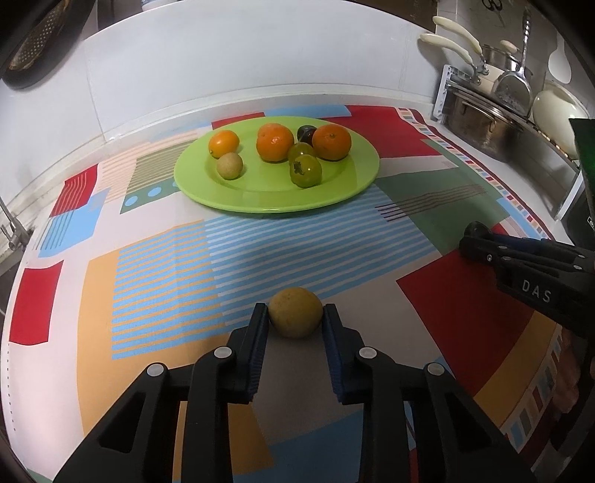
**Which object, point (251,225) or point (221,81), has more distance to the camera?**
Point (221,81).

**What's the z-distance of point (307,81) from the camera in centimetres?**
Roughly 31.8 centimetres.

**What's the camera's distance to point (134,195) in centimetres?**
Roughly 20.7 centimetres.

